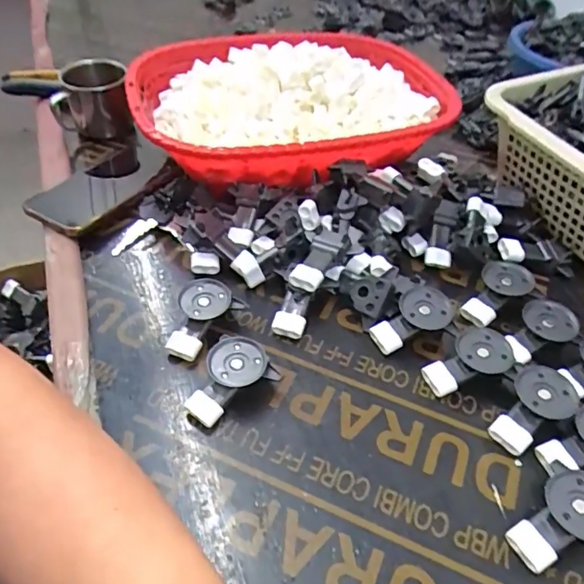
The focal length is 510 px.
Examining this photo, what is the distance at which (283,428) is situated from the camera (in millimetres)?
374

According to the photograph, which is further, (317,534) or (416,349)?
(416,349)

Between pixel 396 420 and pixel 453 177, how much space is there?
0.311 metres

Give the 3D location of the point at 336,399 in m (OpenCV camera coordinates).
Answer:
(0.034, 0.082, 0.392)

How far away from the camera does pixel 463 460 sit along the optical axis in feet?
1.190

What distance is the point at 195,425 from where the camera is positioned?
1.226 ft

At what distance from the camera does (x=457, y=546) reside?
32.3 cm

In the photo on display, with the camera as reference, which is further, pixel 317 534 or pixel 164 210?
pixel 164 210

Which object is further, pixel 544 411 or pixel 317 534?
pixel 544 411

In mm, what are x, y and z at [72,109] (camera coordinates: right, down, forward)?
(-270, -224, 630)

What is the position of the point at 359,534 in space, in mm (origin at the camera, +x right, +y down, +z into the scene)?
(43, 154, 325)

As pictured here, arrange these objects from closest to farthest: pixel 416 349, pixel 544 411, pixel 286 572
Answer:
pixel 286 572 < pixel 544 411 < pixel 416 349

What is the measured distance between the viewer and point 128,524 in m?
0.269

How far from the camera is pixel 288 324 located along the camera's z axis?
42.8 centimetres

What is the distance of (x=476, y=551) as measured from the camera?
322 mm

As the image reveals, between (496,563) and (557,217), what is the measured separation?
0.339 m

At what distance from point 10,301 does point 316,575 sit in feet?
1.982

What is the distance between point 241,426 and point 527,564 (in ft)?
0.664

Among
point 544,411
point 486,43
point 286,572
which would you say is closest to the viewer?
point 286,572

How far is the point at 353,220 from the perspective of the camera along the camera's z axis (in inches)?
19.14

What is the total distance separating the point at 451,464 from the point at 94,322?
12.00 inches

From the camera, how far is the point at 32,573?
0.245m

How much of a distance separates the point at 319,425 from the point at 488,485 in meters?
0.122
